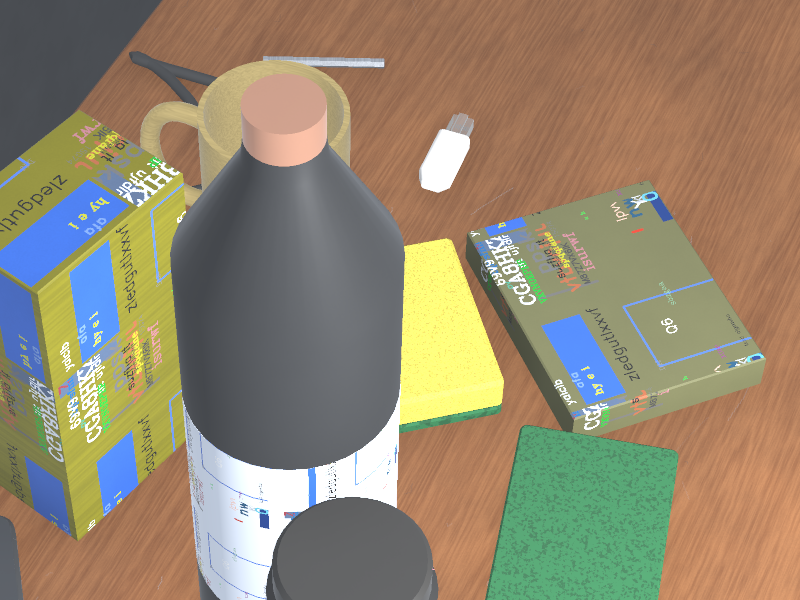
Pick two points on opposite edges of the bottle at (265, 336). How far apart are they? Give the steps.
Physical span ~ 8.5 cm
Opposite edges: (178, 344), (401, 325)
Span in the image = sqrt((401 - 178)**2 + (344 - 325)**2) = 224 px
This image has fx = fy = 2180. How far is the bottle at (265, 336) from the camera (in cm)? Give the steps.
Distance = focal length * physical span / span in the image = 2180 * 8.5 / 224 = 82.7 cm
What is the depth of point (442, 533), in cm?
101.5
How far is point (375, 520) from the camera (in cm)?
84.3
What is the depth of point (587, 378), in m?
1.050
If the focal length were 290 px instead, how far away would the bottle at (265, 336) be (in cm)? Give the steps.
Distance = focal length * physical span / span in the image = 290 * 8.5 / 224 = 11.0 cm
